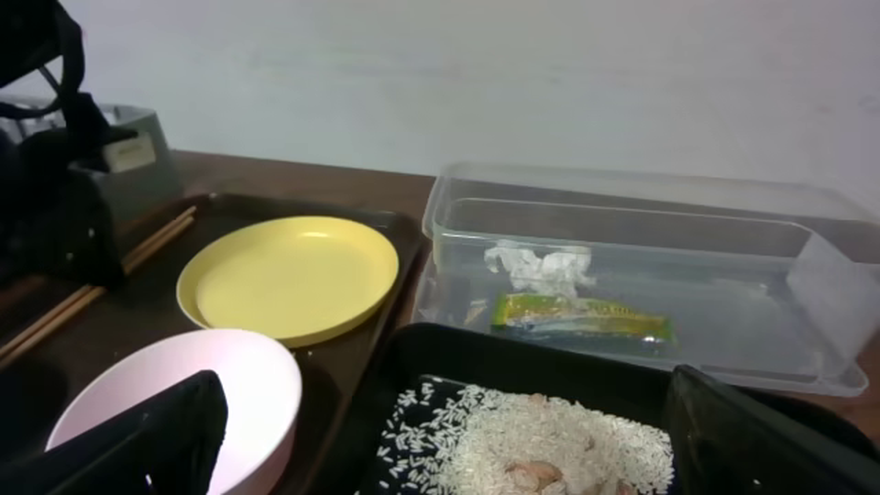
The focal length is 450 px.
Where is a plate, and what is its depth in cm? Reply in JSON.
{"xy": [292, 279], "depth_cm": 40.2}
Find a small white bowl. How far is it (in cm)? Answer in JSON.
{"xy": [252, 363], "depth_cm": 27.0}
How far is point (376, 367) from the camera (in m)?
0.28
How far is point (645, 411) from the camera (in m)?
0.28
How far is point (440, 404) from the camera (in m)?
0.29
